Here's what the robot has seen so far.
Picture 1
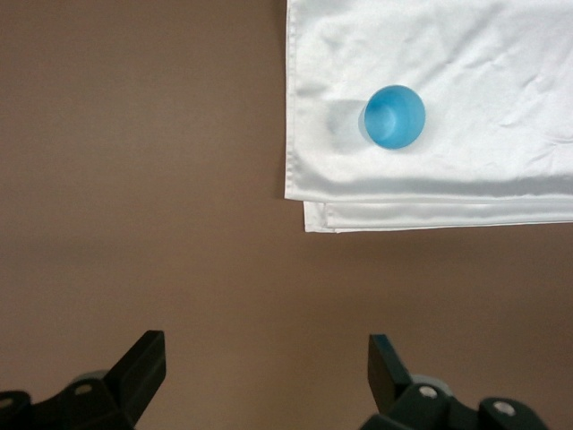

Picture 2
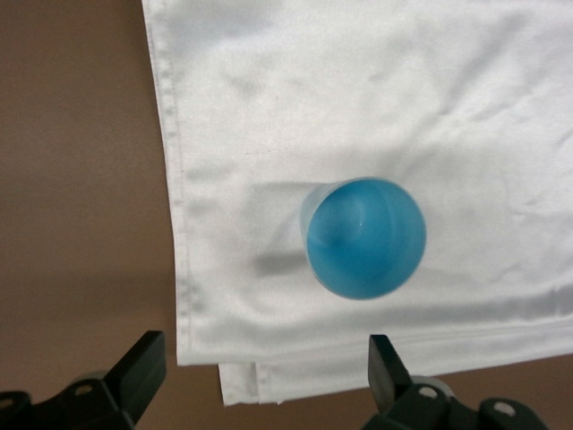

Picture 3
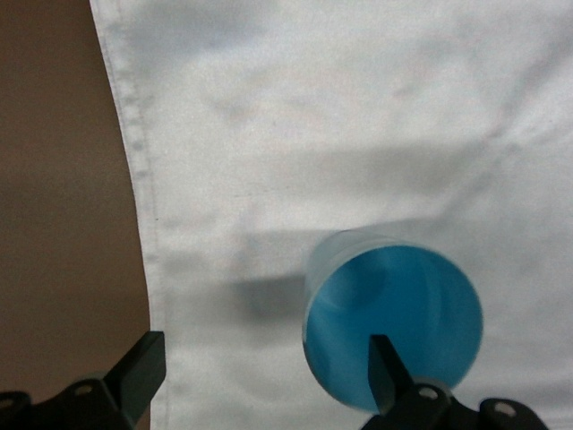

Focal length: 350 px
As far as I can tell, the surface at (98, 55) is 0.204 m from the camera.
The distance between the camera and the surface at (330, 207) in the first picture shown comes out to 0.510 m.
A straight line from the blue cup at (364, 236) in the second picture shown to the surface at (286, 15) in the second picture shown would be 0.180 m long.
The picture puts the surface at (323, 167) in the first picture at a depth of 0.502 m.
